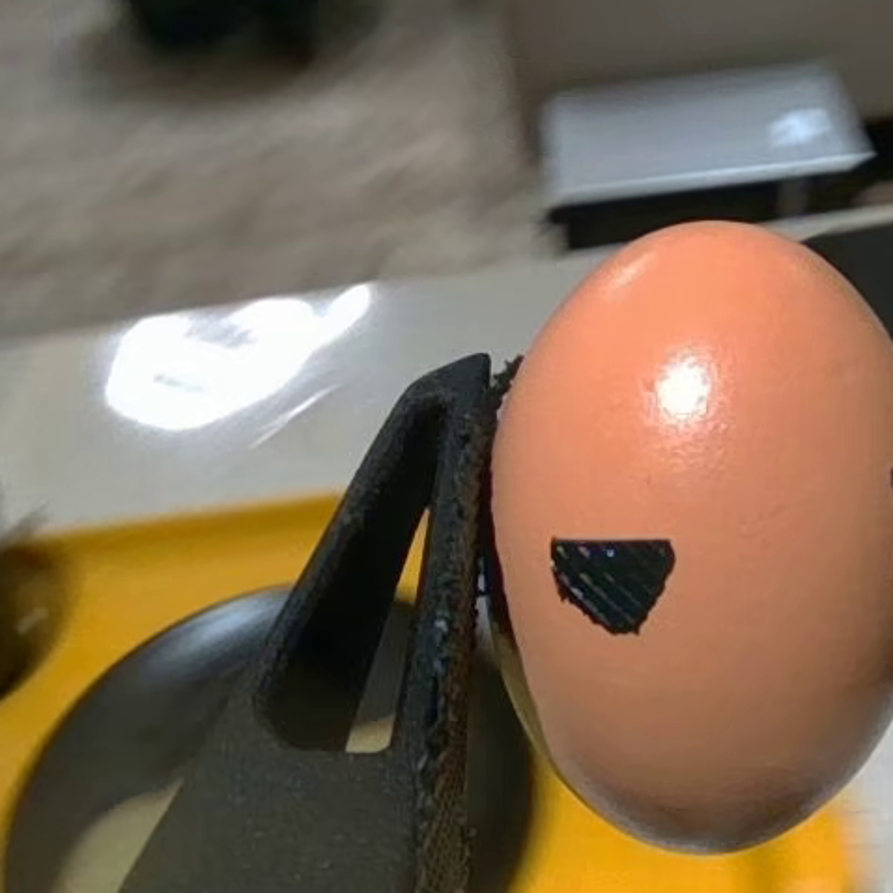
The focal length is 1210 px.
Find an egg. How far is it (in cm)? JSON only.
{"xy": [708, 531], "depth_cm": 9.5}
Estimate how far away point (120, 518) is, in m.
0.591
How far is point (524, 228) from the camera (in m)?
2.249
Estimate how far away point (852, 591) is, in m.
0.099
